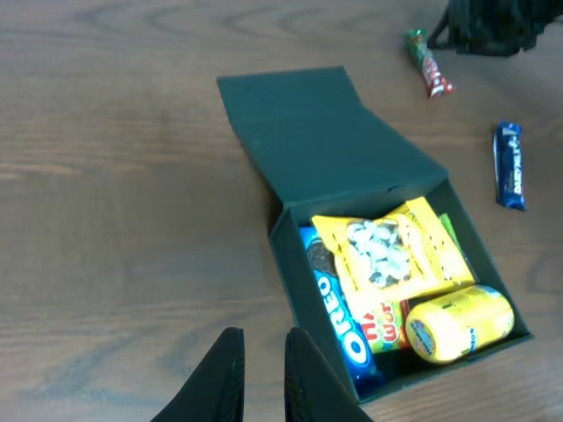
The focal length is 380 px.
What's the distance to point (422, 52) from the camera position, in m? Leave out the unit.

0.606

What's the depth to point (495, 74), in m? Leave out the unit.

0.660

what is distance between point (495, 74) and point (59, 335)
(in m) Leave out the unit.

0.739

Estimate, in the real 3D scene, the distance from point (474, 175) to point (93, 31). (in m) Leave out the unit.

0.566

